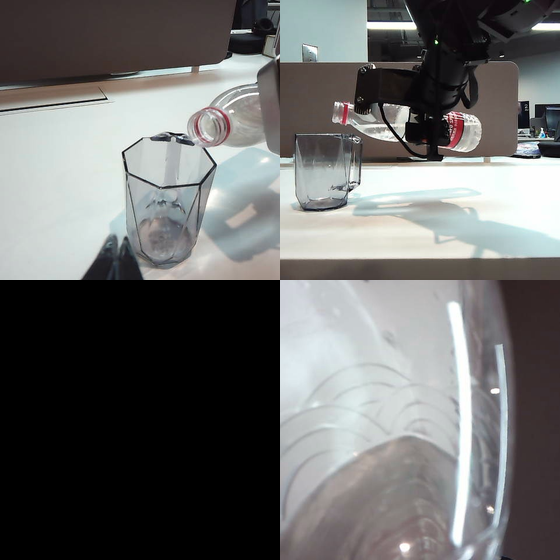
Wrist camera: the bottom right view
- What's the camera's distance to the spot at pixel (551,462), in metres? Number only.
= 0.489
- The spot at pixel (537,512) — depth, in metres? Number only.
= 0.513
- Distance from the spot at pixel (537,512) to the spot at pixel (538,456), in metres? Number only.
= 0.111
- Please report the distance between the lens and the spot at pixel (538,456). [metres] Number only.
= 0.500
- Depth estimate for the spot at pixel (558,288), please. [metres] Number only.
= 0.451
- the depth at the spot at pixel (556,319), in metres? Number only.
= 0.458
